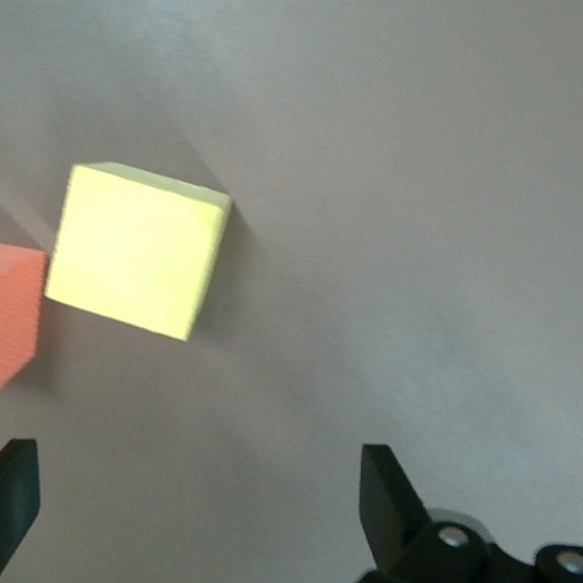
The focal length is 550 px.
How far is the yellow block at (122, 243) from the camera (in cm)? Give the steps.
True size ~ 6.5 cm
Opposite edges: (60, 225), (211, 269)
Apparent size = sqrt((211 - 60)**2 + (269 - 225)**2) = 157 px
Distance = focal length * true size / apparent size = 550 * 6.5 / 157 = 22.8 cm
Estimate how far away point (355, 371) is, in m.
0.299
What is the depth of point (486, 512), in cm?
31.5
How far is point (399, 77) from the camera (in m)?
0.265
